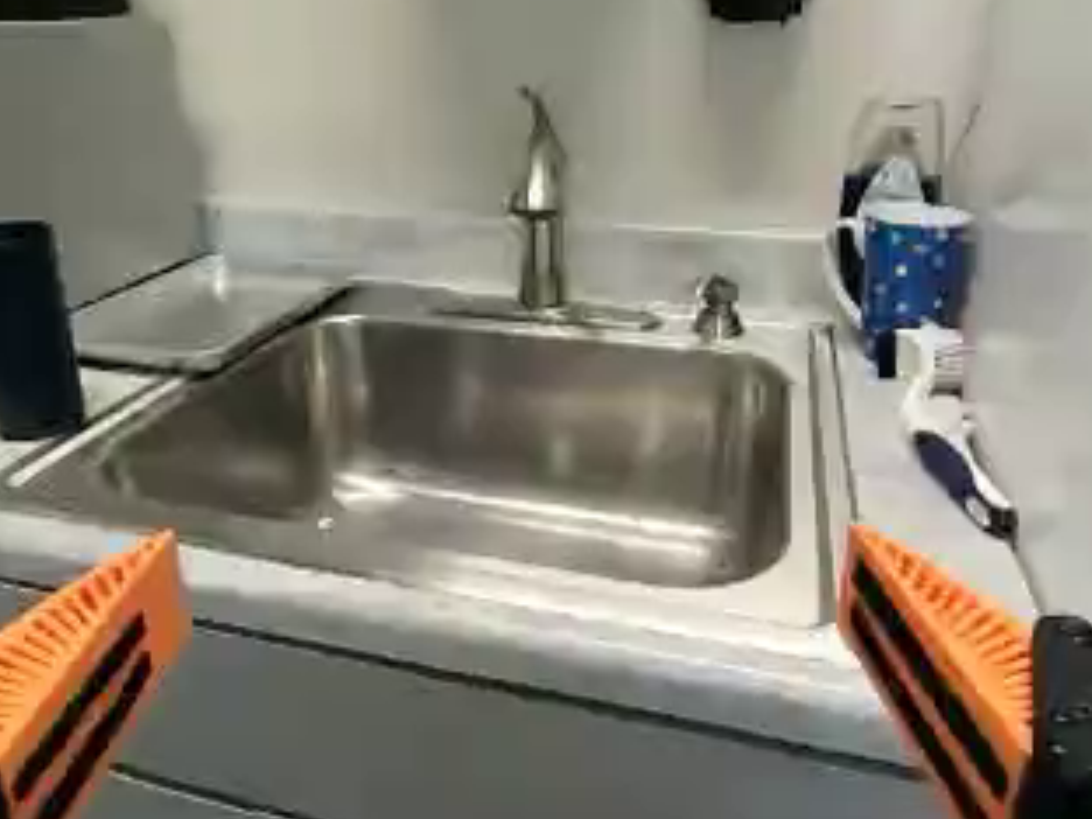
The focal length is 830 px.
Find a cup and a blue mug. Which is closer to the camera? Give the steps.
Cup: at (1, 267), depth: about 61.6 cm
Blue mug: at (911, 243), depth: about 72.8 cm
Depths: 61.6 < 72.8
Answer: cup
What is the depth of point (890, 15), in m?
0.801
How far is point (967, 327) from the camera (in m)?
0.706
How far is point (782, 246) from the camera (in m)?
0.906
